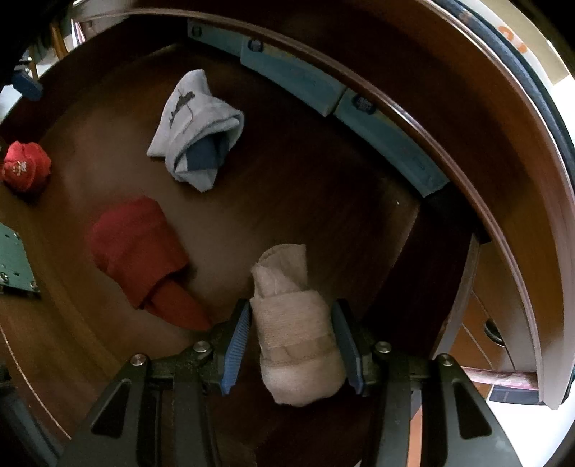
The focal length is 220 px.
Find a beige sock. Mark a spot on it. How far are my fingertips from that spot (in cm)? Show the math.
Where the fingertips would meet: at (292, 310), depth ≈ 12.9 cm
Beige sock: at (300, 360), depth ≈ 9.4 cm
Forward = object depth - fingertip depth = 9.4 - 12.9 = -3.5 cm
Right of the fingertips ≈ 0.4 cm
Down from the fingertips ≈ 1.5 cm
Total distance = √(forward² + right² + down²) = √((-3.5)² + 0.4² + 1.5²) = 3.8 cm
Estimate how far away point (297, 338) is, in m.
0.097
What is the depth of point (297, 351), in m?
0.095
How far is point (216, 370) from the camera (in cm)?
6.3
